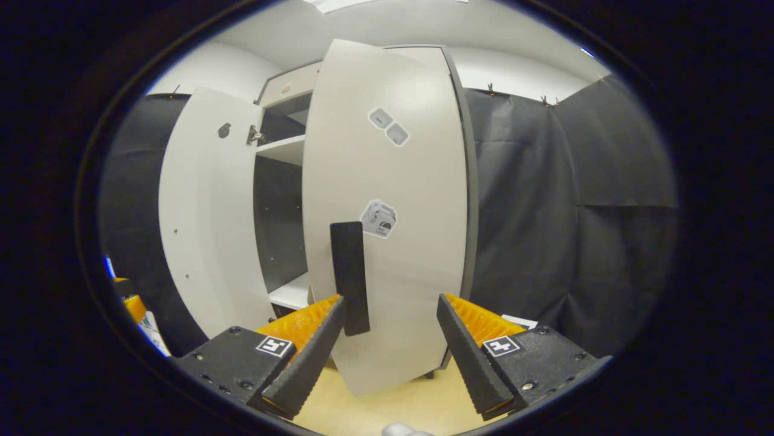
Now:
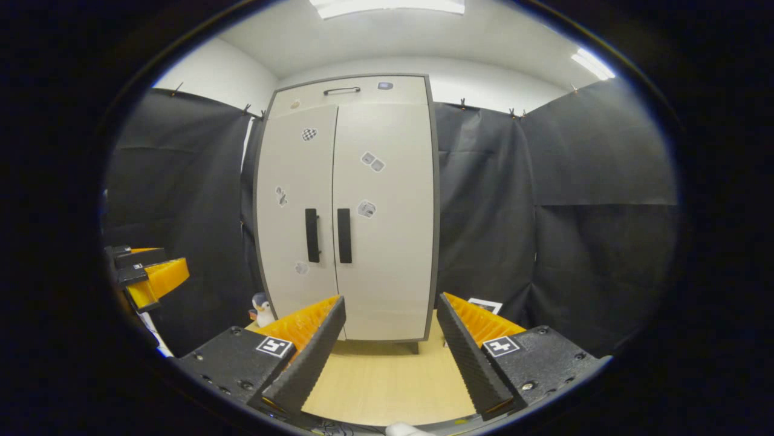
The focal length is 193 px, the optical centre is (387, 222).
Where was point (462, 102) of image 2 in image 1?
[489, 87]
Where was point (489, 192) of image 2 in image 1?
[528, 189]
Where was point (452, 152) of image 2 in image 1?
[485, 142]
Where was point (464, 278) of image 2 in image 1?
[497, 288]
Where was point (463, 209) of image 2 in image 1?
[500, 208]
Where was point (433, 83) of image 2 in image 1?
[456, 68]
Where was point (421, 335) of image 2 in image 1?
[441, 367]
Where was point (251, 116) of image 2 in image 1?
hidden
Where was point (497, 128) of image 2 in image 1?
[532, 117]
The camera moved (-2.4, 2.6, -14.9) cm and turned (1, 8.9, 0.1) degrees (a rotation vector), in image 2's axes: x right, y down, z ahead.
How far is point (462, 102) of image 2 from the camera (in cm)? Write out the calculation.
Same point in image 1: (489, 87)
Lens distortion: too large to triangulate
Depth by eye ~ 98.8 cm
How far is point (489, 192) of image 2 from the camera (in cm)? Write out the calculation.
Same point in image 1: (528, 189)
Lens distortion: too large to triangulate
Depth by eye ~ 102.0 cm
